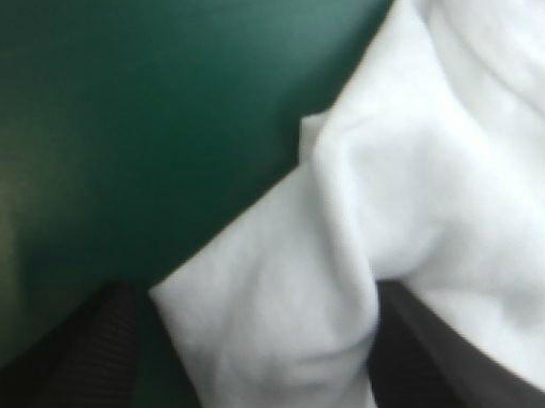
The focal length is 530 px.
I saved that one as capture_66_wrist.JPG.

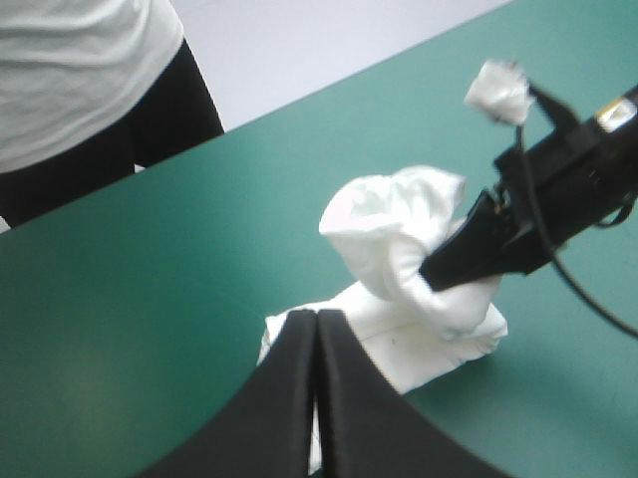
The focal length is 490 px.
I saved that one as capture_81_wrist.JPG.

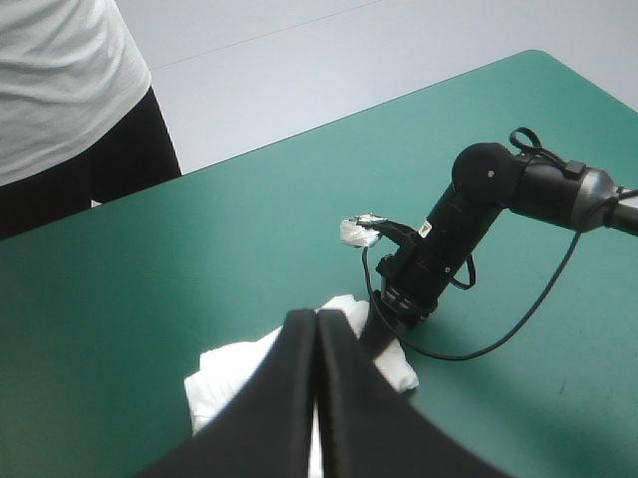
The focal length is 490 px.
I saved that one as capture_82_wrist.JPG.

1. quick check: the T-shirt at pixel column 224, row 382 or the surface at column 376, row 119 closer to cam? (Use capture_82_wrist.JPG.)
the T-shirt at pixel column 224, row 382
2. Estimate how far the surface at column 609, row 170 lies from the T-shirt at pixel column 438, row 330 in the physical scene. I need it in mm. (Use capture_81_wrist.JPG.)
It comes to 165 mm.
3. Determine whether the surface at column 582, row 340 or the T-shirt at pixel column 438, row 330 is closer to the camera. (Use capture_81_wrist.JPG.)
the T-shirt at pixel column 438, row 330
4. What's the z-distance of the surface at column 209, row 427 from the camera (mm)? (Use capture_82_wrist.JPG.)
Estimated at 69 mm.
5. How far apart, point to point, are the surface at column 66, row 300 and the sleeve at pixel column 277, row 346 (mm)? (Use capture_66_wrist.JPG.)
I get 46 mm.
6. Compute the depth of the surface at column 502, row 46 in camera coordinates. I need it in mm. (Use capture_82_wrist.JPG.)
That's 2120 mm.
